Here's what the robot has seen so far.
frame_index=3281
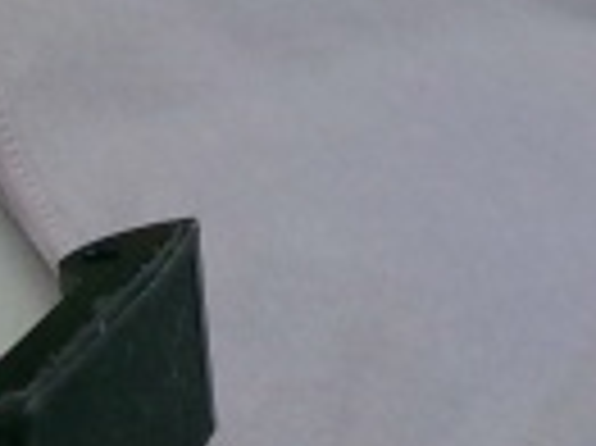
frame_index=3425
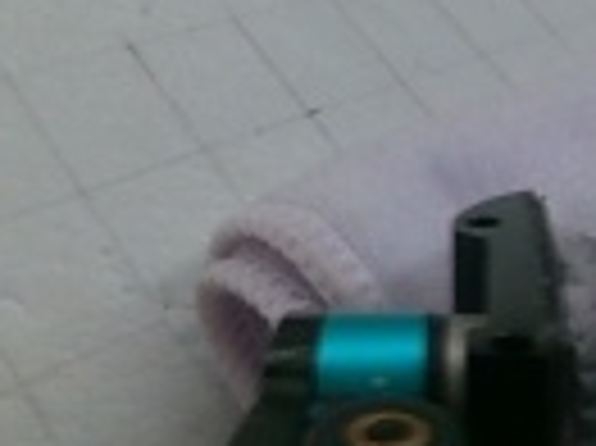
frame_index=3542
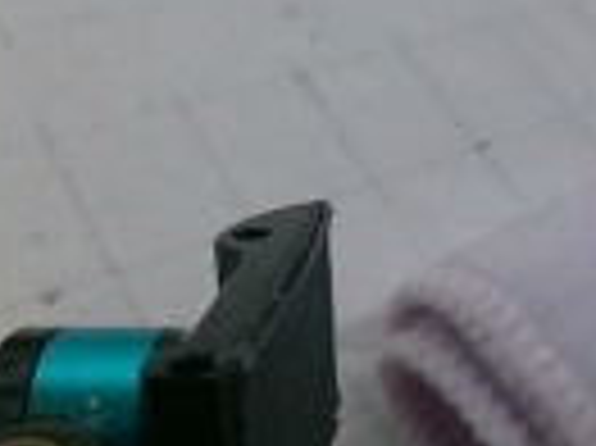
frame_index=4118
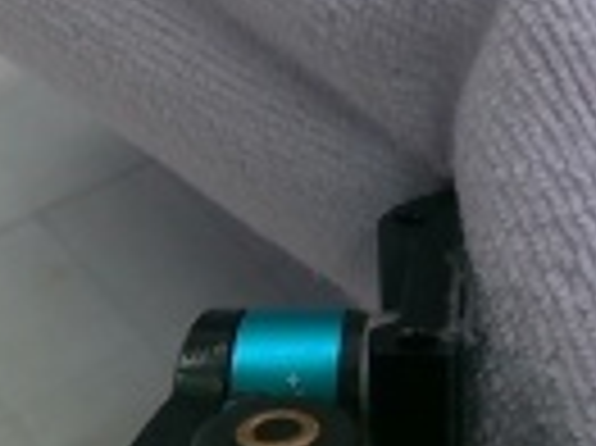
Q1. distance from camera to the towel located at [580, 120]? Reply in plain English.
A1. It's roughly 8.2 centimeters from the lens.

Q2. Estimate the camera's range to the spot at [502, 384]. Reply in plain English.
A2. Maybe 8.0 centimeters.

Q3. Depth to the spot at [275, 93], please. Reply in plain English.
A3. 9.7 centimeters from the camera.

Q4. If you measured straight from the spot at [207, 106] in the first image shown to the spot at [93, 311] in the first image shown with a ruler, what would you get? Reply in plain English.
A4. Approximately 16.6 centimeters.

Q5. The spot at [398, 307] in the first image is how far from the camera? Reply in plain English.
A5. Depth: 19.7 centimeters.

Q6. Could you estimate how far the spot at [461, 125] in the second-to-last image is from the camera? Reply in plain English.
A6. Maybe 15.7 centimeters.

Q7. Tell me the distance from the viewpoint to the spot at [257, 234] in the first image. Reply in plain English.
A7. About 20.8 centimeters.

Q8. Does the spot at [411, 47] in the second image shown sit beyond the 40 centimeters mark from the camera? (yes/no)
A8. no

